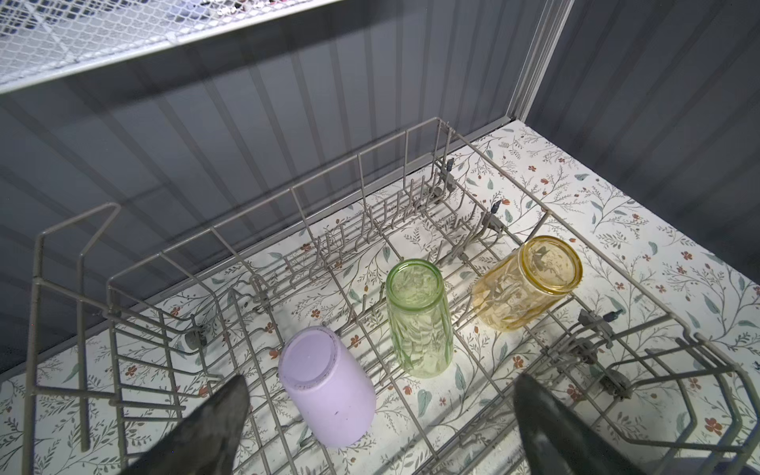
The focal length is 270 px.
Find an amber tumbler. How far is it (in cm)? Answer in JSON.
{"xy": [522, 288], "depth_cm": 28.2}
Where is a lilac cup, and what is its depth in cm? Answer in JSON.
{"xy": [328, 390], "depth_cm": 23.7}
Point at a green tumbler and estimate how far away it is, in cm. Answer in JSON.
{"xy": [420, 320], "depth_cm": 26.4}
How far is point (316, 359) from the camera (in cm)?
24.4
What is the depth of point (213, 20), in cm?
19.9
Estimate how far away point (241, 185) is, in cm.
44.5
